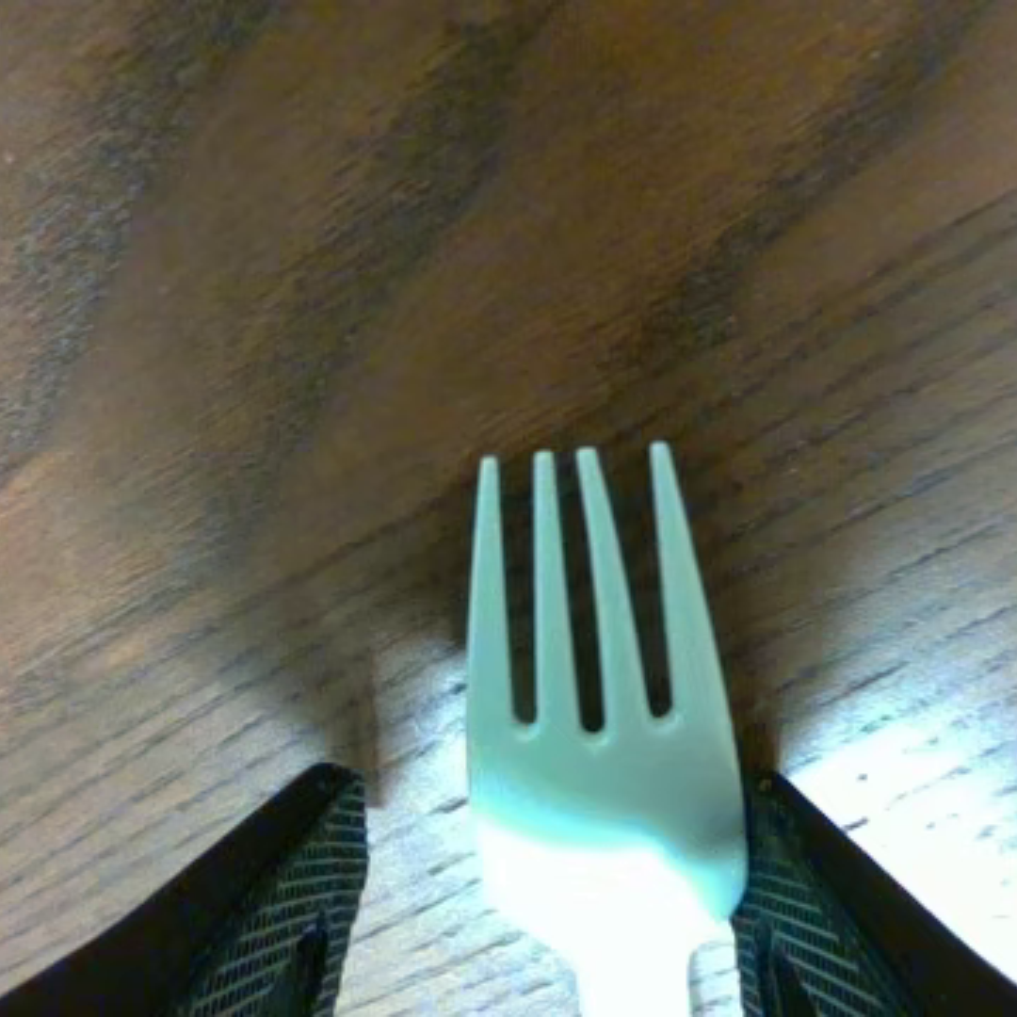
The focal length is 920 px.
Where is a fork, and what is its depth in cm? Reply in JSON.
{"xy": [603, 806], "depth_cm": 8.3}
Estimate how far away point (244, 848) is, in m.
0.078
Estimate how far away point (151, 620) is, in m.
0.095
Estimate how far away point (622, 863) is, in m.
0.083
